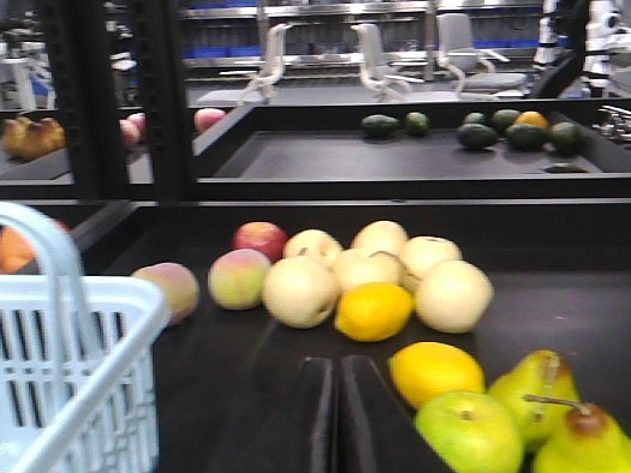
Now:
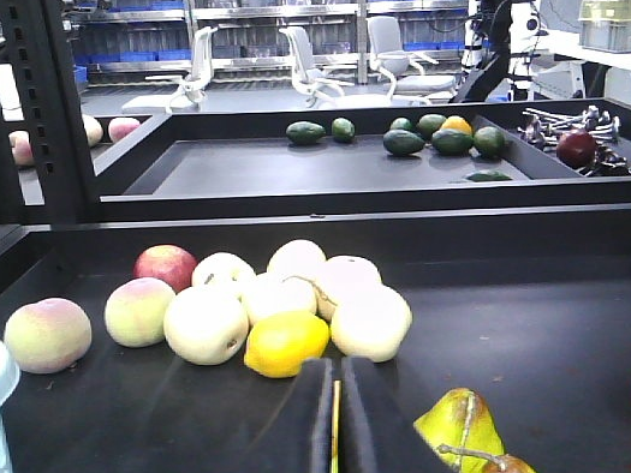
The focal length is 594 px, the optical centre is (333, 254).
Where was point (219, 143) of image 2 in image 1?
[297, 134]
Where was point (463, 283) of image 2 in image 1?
[538, 269]
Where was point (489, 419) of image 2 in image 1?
[571, 378]
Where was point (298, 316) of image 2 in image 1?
[384, 288]
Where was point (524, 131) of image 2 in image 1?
[600, 128]
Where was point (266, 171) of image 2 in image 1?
[343, 160]
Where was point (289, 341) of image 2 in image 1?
[377, 308]
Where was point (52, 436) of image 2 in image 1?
[170, 378]
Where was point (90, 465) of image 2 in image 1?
[205, 403]
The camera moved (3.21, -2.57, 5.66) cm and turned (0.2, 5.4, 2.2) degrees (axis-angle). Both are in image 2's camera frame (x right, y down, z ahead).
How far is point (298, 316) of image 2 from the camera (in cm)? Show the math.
In image 1: (384, 288)
Lens distortion: small
Without the rotation = (384, 288) rotated by (-0.2, -5.4, -2.2) degrees = (329, 289)
Parallax in x = 329 - 298 = 31 px
Pixels from centre = 329 - 333 = -4 px
Depth = (focal length · move right - pixels from centre · move ahead) / parallax = (594 · 3.21 - (-4) · 5.66) / 31 = (1906.74 - (-22.64)) / 31 = 1929.38 / 31 = 62.2 cm
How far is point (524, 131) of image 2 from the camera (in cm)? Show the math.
In image 1: (600, 128)
Lens distortion: small
Without the rotation = (600, 128) rotated by (-0.2, -5.4, -2.2) degrees = (530, 126)
Parallax in x = 530 - 524 = 6 px, too small to triangulate
Depth by eye ≈ 155.0 cm
